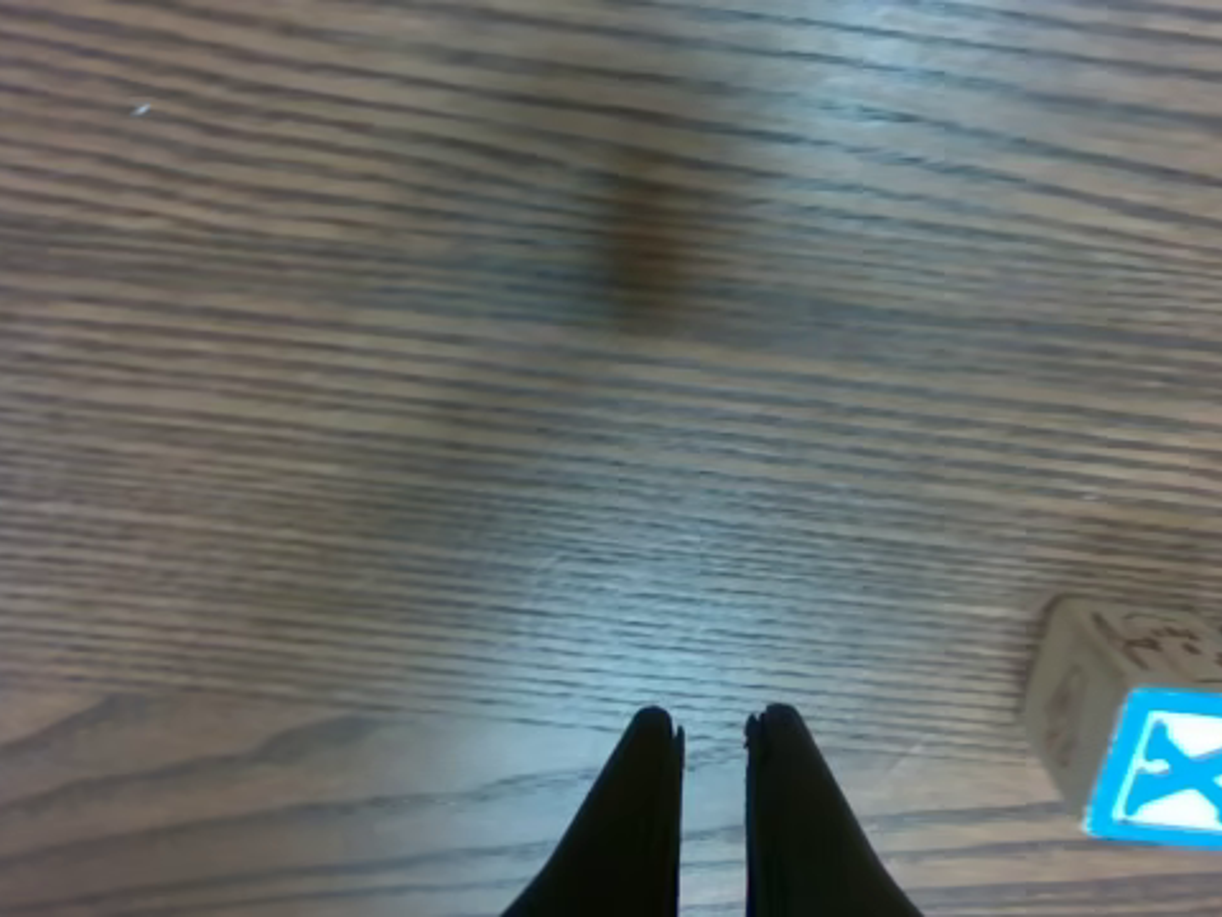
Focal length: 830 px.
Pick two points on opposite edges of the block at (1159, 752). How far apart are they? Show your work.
True size: about 4.2 cm
Opposite edges: (1148, 841), (1177, 611)
Size in pixels = sqrt((1177 - 1148)^2 + (841 - 611)^2) = 232 px
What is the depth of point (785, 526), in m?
0.152
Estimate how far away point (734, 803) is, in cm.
17.2
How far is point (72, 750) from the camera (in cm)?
16.5
